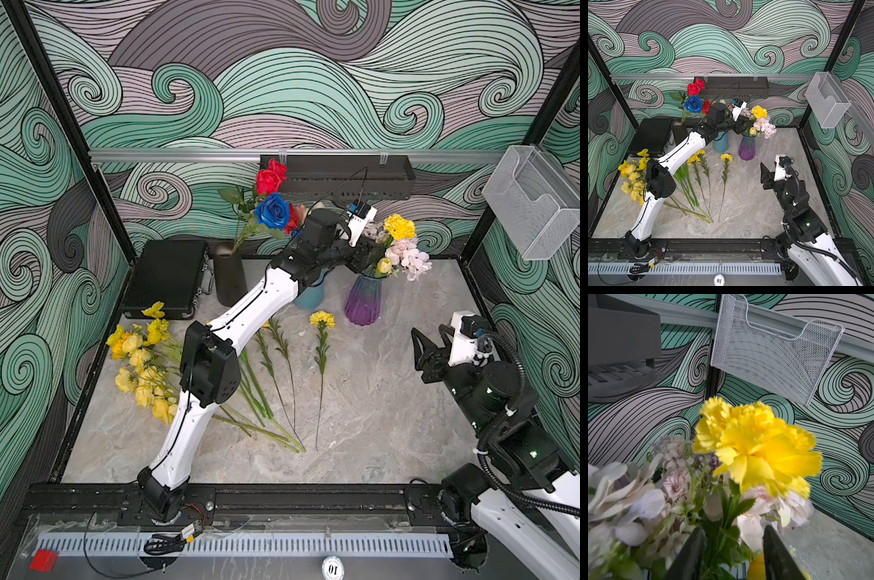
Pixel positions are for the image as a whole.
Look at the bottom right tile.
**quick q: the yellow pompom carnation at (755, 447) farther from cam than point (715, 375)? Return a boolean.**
false

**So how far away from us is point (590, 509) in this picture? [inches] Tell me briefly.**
The depth of point (590, 509) is 3.6 inches.

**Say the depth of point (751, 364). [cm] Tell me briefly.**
Relative to the camera, point (751, 364) sits at a depth of 40.0 centimetres.

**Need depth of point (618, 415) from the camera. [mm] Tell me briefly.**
Point (618, 415) lies at roughly 342 millimetres from the camera.

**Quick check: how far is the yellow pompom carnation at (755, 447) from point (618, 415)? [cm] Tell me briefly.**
The distance separating the yellow pompom carnation at (755, 447) and point (618, 415) is roughly 36.8 centimetres.

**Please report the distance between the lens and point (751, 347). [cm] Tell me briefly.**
Measured from the camera, point (751, 347) is 38.7 centimetres away.

